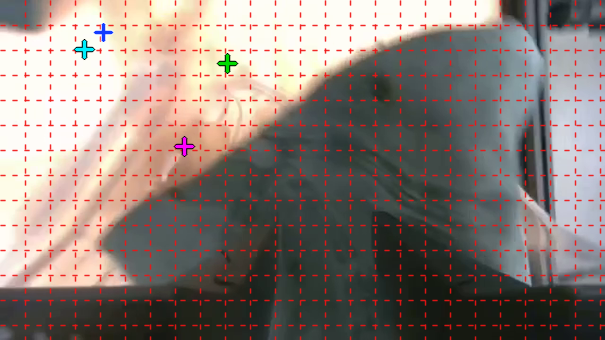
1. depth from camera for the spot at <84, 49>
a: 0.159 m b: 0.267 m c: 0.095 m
a
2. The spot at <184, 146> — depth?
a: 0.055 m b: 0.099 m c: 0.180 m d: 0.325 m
c
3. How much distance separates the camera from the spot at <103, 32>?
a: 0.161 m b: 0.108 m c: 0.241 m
a
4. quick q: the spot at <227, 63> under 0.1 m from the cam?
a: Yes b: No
b
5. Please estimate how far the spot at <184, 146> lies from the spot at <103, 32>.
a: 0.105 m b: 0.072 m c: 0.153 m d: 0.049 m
b
